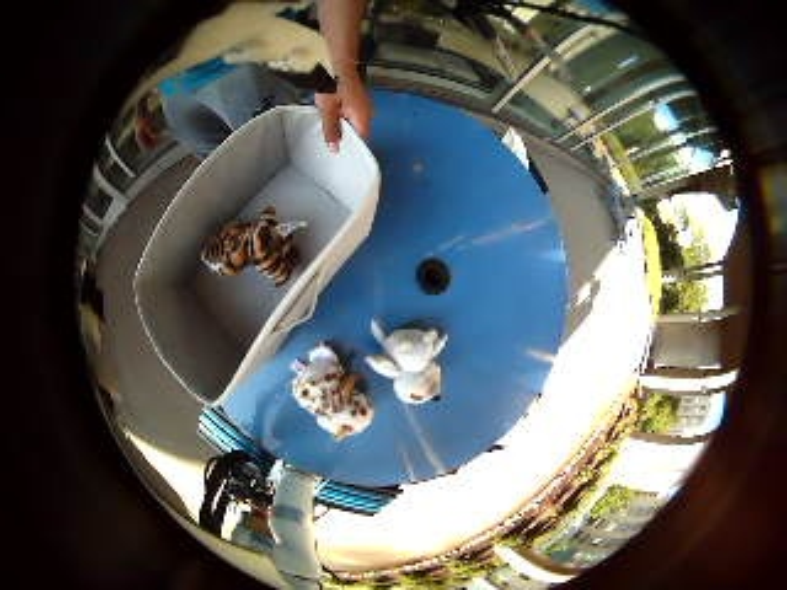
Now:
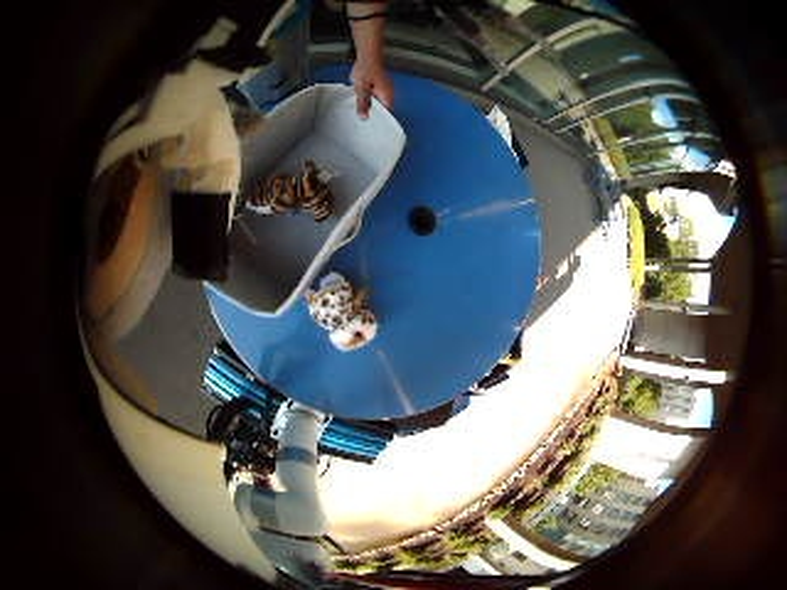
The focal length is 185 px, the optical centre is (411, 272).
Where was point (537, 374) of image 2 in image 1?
[557, 409]
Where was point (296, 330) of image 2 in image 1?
[284, 401]
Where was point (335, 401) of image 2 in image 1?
[331, 470]
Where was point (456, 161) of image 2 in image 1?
[473, 196]
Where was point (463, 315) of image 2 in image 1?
[482, 384]
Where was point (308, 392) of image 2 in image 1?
[304, 457]
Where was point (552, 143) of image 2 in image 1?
[566, 163]
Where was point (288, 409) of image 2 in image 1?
[283, 467]
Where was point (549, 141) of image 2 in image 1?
[563, 161]
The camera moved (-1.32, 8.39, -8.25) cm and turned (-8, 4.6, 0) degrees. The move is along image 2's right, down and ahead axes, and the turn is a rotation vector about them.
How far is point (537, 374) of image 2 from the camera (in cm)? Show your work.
Match in image 1: (557, 409)
Lens distortion: too large to triangulate
Depth ~ 208.0 cm
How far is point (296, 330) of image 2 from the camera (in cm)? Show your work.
Match in image 1: (284, 401)
Lens distortion: too large to triangulate
Depth ~ 34.3 cm
